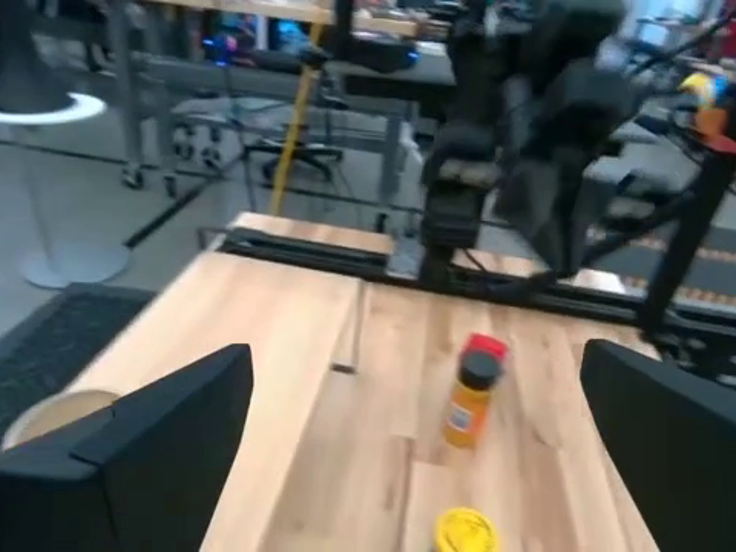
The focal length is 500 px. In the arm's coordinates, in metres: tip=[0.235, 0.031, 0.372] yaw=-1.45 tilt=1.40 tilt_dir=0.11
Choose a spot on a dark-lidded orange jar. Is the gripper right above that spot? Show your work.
Dark-lidded orange jar: pixel (476, 390)
Spot straight below the gripper: below the picture
Gap right in the picture ≈ 0.122 m
Gap up in the picture ≈ 0.320 m
Picture right, in the arm's axes = (cos(yaw), sin(yaw)) = (cos(-1.45), sin(-1.45)) = (0.121, -0.993)
Picture up, in the arm's axes = (-sin(yaw), cos(yaw)) = (0.993, 0.121)
Move = gap right × picture right + gap up × picture up = 0.122 × (0.121, -0.993) + 0.320 × (0.993, 0.121) = (0.333, -0.082) m
New position = tip + move = (0.235, 0.031) + (0.333, -0.082) = (0.568, -0.051) m
Length of the move = √(0.333² + (-0.082)²) = 0.343 m
Lined up (within 0.02 m)? 0.343 ≥ 0.02, so no
